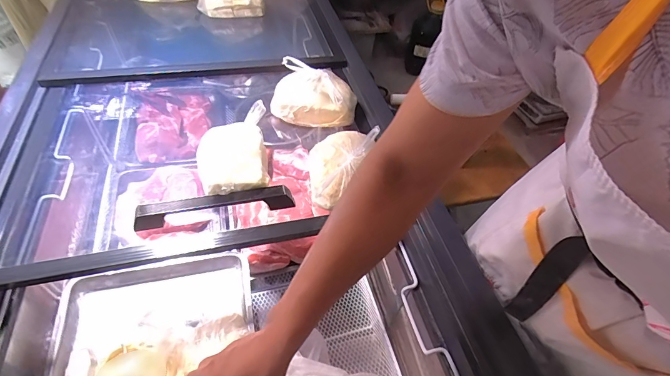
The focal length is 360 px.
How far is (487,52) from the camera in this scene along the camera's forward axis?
0.268m

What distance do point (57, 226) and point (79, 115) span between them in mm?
257

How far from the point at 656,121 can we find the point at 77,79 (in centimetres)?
101.5

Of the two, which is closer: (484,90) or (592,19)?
(592,19)

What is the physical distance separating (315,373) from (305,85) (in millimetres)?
583

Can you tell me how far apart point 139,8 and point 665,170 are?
4.510 feet

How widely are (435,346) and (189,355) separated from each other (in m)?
0.413

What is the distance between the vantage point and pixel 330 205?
0.645 m

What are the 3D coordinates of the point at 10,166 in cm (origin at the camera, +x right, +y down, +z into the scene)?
(-61.1, -4.1, 67.5)

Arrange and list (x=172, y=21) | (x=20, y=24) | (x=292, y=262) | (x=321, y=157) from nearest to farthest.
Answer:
1. (x=321, y=157)
2. (x=292, y=262)
3. (x=172, y=21)
4. (x=20, y=24)

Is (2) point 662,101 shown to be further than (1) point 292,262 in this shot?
No

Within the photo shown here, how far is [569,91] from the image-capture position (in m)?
0.276

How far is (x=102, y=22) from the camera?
115.0cm

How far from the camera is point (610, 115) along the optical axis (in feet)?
0.737

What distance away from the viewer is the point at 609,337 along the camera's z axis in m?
0.382

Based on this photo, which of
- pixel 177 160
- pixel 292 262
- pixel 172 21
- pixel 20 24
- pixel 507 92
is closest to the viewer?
pixel 507 92

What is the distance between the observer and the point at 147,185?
1.009 meters

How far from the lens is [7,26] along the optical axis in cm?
169.1

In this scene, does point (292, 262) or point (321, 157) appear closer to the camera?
point (321, 157)

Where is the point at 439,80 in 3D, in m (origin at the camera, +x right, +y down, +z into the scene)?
(0.089, -0.091, 0.303)

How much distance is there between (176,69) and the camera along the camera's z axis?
0.888m

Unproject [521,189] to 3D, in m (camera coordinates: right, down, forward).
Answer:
(0.288, 0.002, 0.554)

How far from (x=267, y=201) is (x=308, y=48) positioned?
83.5cm
